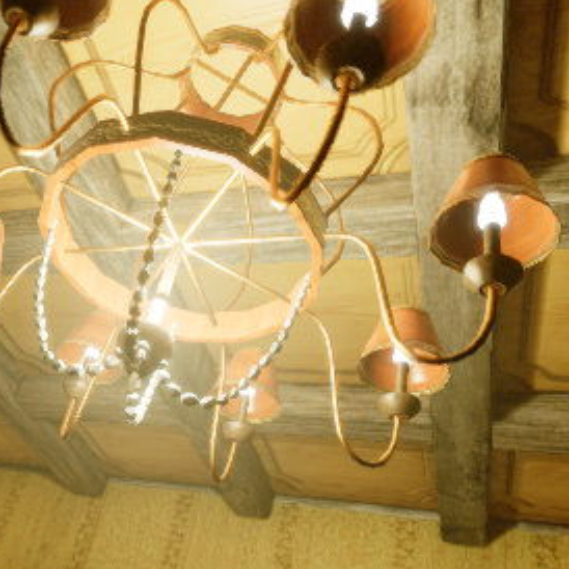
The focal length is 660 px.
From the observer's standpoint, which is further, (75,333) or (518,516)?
(518,516)

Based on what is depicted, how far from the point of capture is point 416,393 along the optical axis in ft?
4.23

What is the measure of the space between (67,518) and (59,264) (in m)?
2.35

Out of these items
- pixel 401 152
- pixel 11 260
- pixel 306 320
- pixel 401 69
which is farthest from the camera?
pixel 306 320

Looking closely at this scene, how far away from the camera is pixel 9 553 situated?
2.97 metres

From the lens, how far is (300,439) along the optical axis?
8.35ft

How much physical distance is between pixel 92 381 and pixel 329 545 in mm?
1865

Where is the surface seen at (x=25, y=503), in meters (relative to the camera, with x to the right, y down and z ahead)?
(-1.32, 1.13, 3.15)

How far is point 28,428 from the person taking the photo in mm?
2632

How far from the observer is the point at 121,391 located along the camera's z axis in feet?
7.82

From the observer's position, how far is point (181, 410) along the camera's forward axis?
7.45 ft

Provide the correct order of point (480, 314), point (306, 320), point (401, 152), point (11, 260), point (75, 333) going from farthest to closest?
point (306, 320) > point (11, 260) > point (480, 314) > point (401, 152) > point (75, 333)

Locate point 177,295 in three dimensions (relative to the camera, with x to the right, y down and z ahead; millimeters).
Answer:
(-330, 38, 1983)

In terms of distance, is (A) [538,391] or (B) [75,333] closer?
(B) [75,333]

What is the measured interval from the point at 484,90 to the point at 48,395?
1.87 metres

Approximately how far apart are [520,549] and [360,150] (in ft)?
6.11

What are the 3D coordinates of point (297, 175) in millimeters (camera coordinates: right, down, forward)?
(10, -150, 986)

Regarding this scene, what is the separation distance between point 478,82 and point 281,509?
7.10 feet

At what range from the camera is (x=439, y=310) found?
1686 millimetres

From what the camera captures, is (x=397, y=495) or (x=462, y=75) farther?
(x=397, y=495)

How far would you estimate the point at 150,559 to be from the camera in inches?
112

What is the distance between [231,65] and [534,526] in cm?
217

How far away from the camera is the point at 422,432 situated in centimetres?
215
